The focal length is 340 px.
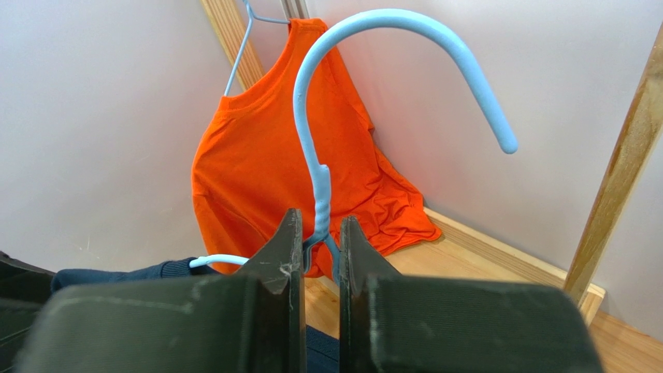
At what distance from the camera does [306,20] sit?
1.743 feet

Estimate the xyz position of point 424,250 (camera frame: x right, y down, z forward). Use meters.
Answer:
(0.192, 0.128, 0.654)

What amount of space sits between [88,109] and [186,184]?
0.657 ft

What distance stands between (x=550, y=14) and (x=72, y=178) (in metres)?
0.658

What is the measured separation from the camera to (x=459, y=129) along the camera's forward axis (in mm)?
510

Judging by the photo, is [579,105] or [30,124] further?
[30,124]

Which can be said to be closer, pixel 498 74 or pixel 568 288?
pixel 568 288

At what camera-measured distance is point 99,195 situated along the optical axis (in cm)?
53.8

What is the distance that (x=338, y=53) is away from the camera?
615 mm

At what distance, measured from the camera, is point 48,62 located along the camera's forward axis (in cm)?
44.0

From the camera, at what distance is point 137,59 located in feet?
1.648

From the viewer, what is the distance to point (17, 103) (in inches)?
17.10

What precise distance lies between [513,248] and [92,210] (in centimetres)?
70.1

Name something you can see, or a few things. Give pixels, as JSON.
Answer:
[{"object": "hanger", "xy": [301, 117]}]

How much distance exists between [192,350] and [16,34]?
22.47 inches

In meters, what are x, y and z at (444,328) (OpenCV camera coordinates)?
(0.011, 0.013, 0.031)

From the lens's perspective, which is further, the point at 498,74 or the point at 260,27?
the point at 260,27

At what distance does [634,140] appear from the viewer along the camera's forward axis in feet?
0.662
